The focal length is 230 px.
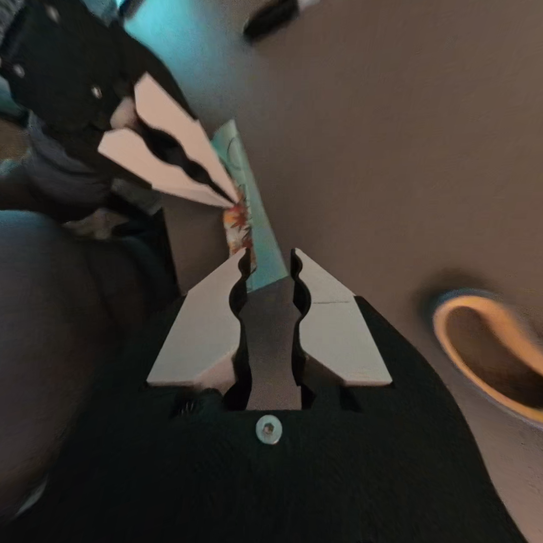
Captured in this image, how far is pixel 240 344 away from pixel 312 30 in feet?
0.803

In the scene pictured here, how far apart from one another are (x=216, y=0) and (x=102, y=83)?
0.181 m

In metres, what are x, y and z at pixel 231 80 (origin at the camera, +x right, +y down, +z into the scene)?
(-0.038, -0.182, 0.216)

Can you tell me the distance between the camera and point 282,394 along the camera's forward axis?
0.171m

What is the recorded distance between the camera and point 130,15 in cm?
30.1

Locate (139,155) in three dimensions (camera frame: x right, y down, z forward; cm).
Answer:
(-9.7, -8.6, 16.8)

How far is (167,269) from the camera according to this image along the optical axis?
15.41 inches

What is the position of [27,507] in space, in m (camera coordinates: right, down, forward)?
(-0.238, 0.230, 0.222)

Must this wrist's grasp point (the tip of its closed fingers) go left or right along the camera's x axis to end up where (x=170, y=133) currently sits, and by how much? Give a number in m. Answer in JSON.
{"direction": "left", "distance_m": 0.074}

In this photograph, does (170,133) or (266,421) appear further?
(170,133)

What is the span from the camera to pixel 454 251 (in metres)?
0.132

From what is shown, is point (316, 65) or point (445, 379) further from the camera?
point (316, 65)

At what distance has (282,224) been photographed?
18.2 cm

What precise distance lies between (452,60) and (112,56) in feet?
0.702

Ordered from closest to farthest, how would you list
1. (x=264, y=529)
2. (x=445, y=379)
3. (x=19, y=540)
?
(x=264, y=529) → (x=445, y=379) → (x=19, y=540)

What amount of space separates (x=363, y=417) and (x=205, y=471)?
0.035 metres

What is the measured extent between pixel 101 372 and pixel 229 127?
0.995 ft

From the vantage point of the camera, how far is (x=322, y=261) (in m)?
0.166

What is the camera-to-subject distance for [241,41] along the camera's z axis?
21.3cm

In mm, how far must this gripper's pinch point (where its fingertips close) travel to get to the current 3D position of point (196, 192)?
84

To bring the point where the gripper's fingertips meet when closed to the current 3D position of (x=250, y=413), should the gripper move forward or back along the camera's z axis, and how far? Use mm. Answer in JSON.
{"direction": "back", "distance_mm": 100}

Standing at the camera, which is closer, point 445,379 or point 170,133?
point 445,379

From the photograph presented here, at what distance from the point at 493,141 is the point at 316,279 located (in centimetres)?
13.1

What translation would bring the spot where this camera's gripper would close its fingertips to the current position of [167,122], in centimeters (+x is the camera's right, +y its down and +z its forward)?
(-7.5, -9.5, 1.2)

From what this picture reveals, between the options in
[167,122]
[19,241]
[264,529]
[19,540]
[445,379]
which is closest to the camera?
[264,529]

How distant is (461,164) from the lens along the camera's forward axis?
13.3 cm

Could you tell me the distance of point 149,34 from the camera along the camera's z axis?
0.279 metres
